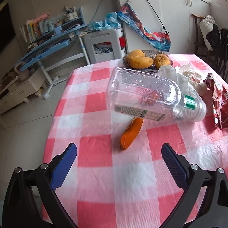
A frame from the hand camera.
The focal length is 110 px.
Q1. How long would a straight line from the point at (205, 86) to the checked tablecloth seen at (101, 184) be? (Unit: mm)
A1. 264 mm

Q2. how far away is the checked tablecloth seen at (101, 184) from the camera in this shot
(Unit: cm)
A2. 12.5 cm

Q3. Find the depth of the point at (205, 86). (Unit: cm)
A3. 16.3 cm

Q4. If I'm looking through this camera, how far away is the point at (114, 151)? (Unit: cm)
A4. 15.5 cm

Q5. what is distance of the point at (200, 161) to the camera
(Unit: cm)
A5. 11.1 cm

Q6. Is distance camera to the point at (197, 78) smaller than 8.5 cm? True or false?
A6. false

